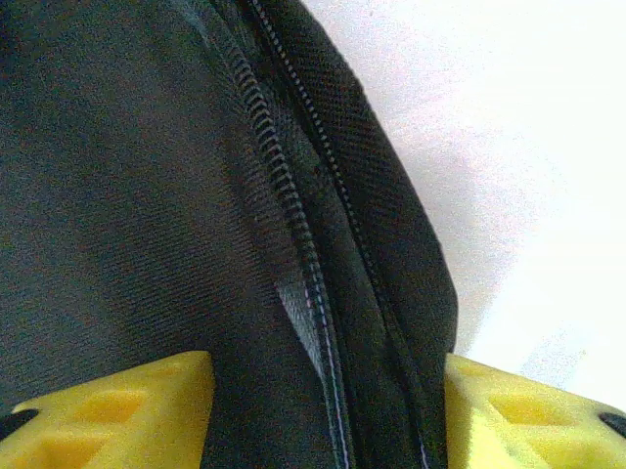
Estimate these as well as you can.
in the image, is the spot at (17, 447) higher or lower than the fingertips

lower

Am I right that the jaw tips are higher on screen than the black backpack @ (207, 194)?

no

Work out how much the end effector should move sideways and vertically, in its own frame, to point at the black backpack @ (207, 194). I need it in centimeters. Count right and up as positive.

-3.8, 2.5

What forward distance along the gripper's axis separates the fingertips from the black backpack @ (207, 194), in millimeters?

57

